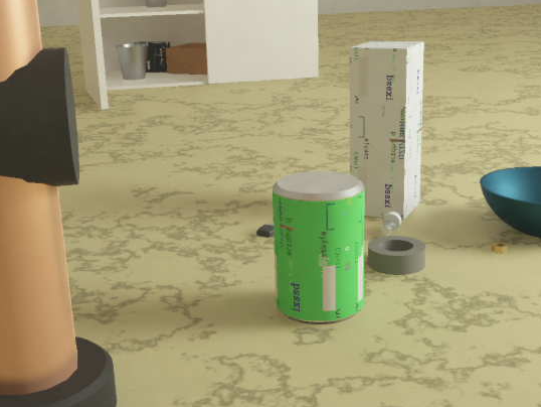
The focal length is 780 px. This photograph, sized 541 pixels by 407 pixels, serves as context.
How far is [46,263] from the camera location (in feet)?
1.510

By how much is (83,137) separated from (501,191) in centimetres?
75.8

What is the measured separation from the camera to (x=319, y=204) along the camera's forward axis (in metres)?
0.593

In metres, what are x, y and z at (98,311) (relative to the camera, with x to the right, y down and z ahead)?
(-0.147, 0.092, 0.663)

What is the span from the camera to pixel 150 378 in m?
0.554

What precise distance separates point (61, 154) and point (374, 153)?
490 millimetres

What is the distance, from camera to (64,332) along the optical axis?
1.580 feet

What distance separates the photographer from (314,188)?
0.607 meters

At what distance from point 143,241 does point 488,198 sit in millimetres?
365

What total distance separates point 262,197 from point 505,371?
1.546 ft

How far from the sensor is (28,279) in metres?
0.454

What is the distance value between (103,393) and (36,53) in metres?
0.210

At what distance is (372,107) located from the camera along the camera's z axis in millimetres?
845

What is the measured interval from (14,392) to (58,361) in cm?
3.1

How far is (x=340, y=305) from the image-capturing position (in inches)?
24.45

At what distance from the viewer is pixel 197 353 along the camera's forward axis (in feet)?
1.928

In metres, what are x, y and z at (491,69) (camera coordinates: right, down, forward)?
(0.567, -0.345, 1.994)

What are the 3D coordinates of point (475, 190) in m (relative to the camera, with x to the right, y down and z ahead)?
(0.255, -0.016, 0.968)
